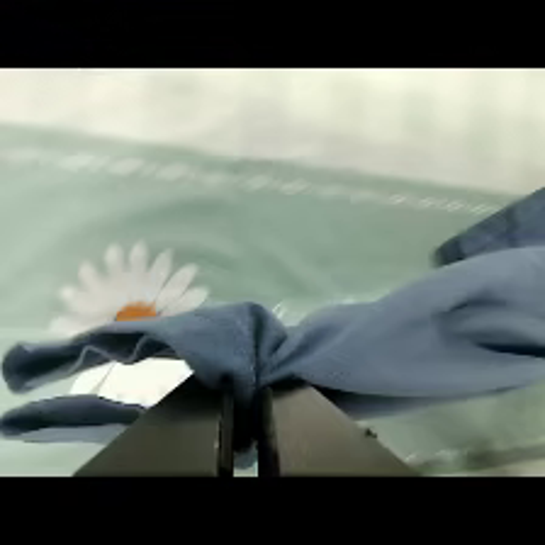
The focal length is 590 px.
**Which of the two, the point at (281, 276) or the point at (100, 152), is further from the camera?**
The point at (281, 276).

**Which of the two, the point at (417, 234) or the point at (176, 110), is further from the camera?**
The point at (417, 234).

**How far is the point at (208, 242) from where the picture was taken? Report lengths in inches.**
17.0in.

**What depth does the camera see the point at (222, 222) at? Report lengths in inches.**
17.1in.

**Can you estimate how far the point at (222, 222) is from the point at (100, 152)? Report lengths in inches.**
3.9in.

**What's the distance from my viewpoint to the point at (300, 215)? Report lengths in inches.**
18.3in.

